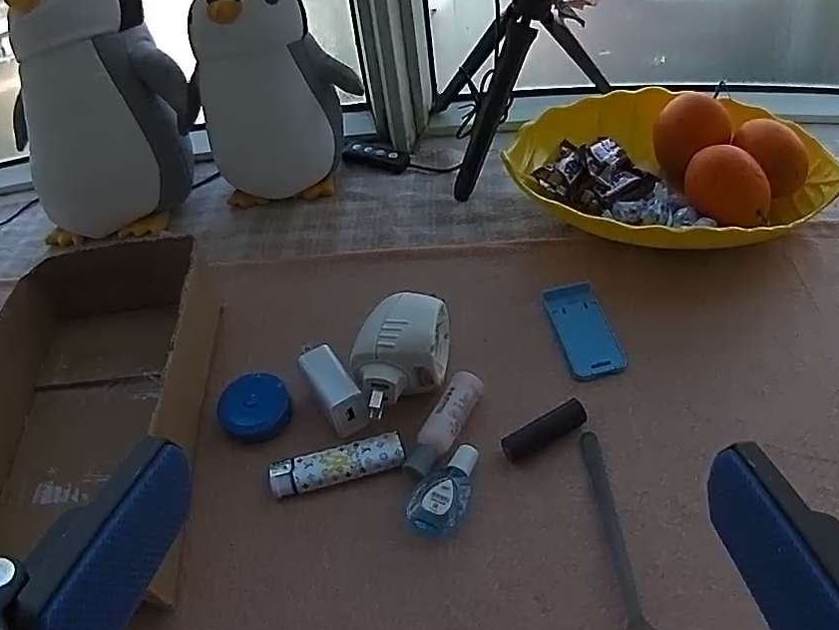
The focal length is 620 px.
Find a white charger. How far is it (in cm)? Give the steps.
Position in the image: (330, 388)
Edge pixels: (305, 349), (362, 429)
Span in pixels = √((362 − 305)² + (429 − 349)²) = 98 px
True span ≈ 6.0 cm
Depth = focal length × true span ÷ span in pixels = 620 × 6.0 ÷ 98 = 38.0 cm
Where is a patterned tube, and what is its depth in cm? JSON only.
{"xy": [337, 466], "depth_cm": 34.0}
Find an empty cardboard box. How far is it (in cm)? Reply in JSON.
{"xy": [191, 341], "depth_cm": 37.9}
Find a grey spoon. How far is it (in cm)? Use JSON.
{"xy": [620, 556], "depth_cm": 28.9}
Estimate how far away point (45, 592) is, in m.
0.061
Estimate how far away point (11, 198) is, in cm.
64.1
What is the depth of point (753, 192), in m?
0.433
